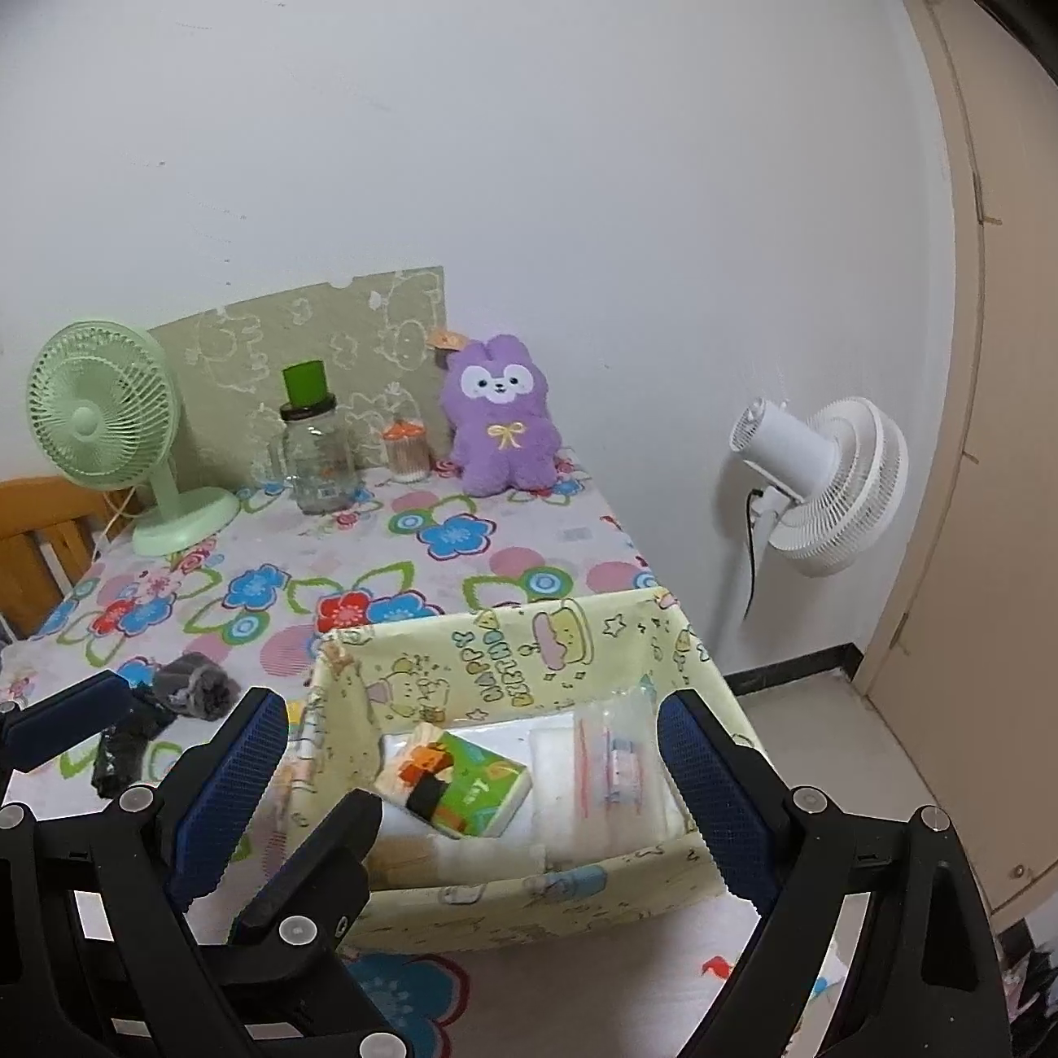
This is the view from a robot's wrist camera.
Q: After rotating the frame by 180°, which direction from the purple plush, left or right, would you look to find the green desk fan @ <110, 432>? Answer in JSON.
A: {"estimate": "right"}
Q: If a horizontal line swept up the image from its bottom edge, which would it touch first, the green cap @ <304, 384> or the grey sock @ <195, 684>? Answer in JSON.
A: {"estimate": "the grey sock"}
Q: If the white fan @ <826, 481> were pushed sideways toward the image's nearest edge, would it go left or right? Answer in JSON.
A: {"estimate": "right"}
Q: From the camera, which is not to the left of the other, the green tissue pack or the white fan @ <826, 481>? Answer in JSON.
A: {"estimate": "the white fan"}
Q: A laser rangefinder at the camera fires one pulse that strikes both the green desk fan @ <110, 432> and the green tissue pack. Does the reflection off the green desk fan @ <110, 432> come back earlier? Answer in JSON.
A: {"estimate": "no"}
